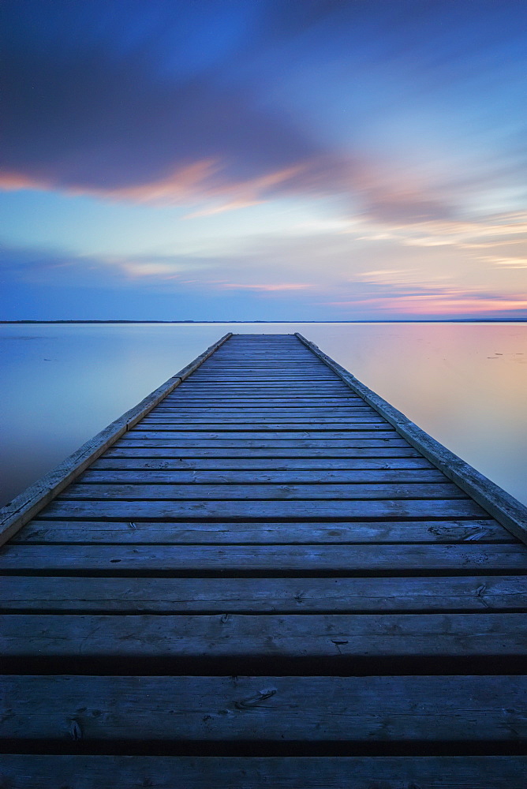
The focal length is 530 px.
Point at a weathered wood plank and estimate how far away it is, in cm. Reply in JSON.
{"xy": [261, 534], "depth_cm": 145.1}
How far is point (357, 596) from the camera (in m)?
1.192
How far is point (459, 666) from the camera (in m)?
1.026
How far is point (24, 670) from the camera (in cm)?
102.9
